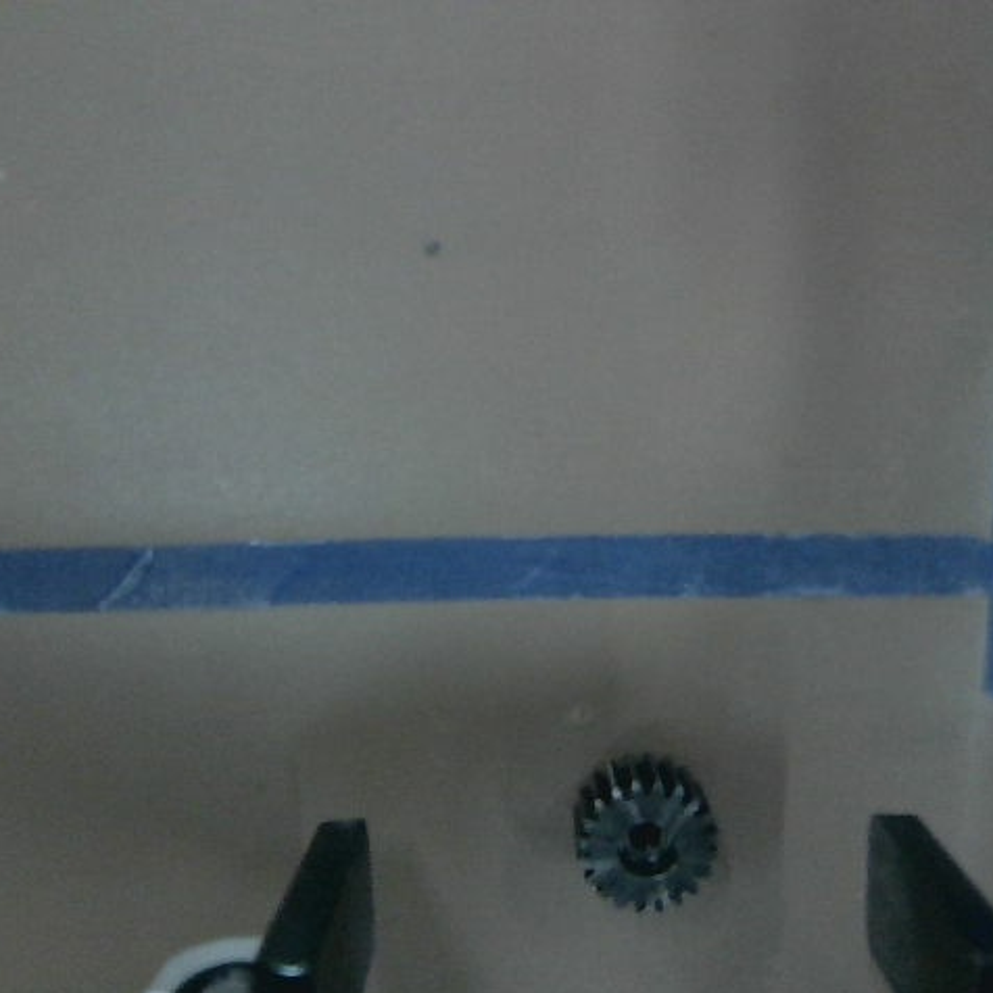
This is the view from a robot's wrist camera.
Quick check: width of the gear?
[A] 5.7 cm
[B] 3.6 cm
[C] 2.2 cm

[C]

What depth would a depth sensor at the camera report for the gear?
[A] 29.2 cm
[B] 105.6 cm
[C] 55.6 cm
[D] 15.4 cm

[D]

